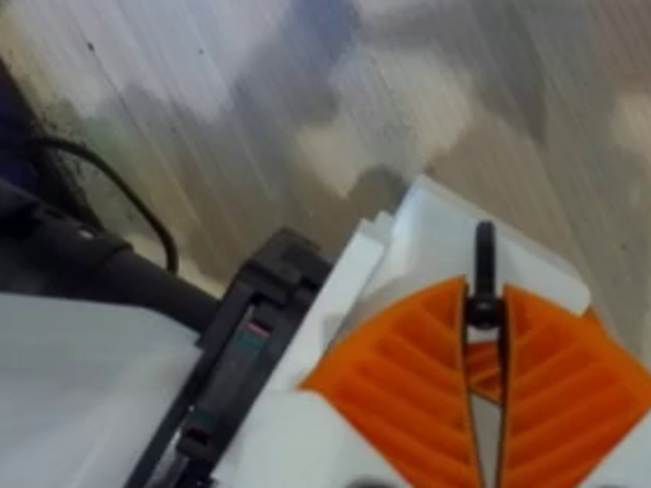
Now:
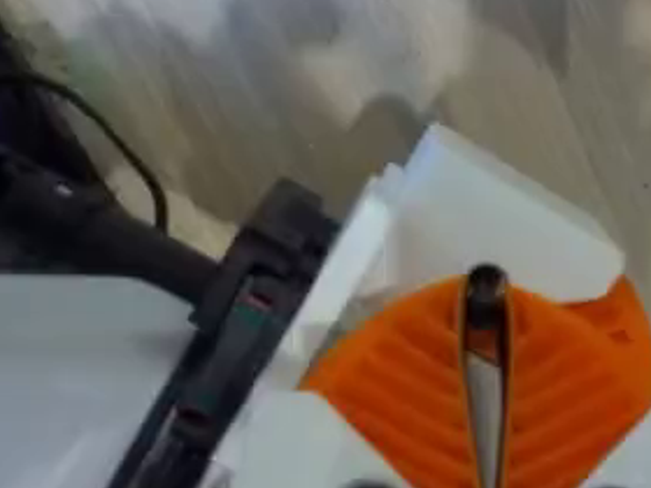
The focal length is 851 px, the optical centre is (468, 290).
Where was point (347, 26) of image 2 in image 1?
[344, 104]
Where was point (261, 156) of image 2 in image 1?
[264, 223]
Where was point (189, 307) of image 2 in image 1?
[195, 334]
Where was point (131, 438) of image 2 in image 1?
[145, 452]
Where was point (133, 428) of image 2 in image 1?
[147, 443]
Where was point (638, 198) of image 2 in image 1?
[616, 258]
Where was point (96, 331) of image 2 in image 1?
[118, 349]
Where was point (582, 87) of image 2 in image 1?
[561, 156]
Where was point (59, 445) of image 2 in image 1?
[82, 452]
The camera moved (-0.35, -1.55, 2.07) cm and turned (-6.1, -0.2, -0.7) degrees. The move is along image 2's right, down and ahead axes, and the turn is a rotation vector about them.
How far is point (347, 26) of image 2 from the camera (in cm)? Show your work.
Same point in image 1: (344, 104)
Lens distortion: small
With the camera's turn undone = (344, 104) rotated by (6.1, 0.2, 0.7) degrees = (346, 5)
Shift in y = 5 - 26 = -21 px
Pixels from centre = 5 - 290 = -285 px
Depth = (focal length * move down - pixels from centre * move ahead) / shift = (851 * (-1.55) - (-285) * 2.07) / (-21) = (-1319.05 - (-589.95)) / (-21) = -729.1 / (-21) = 34.7 cm
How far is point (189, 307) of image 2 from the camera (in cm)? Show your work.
Same point in image 1: (195, 334)
Lens distortion: small
With the camera's turn undone = (195, 334) rotated by (6.1, 0.2, 0.7) degrees = (198, 240)
Shift in y = 240 - 307 = -67 px
Pixels from centre = 240 - 290 = -50 px
Depth = (focal length * move down - pixels from centre * move ahead) / shift = (851 * (-1.55) - (-50) * 2.07) / (-67) = (-1319.05 - (-103.5)) / (-67) = -1215.55 / (-67) = 18.1 cm
